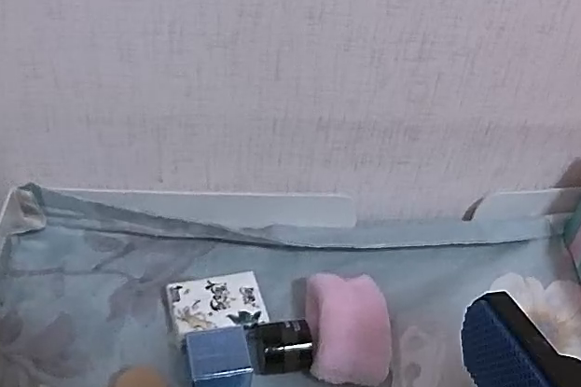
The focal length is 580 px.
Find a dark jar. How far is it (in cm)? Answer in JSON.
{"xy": [285, 346], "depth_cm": 35.7}
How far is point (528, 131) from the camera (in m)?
0.43
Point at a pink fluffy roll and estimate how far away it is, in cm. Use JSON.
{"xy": [349, 325], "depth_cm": 35.2}
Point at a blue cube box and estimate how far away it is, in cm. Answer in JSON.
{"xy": [217, 364], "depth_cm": 33.9}
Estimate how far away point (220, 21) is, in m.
0.37
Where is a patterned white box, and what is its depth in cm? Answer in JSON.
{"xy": [217, 303], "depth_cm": 38.9}
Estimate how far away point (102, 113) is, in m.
0.41
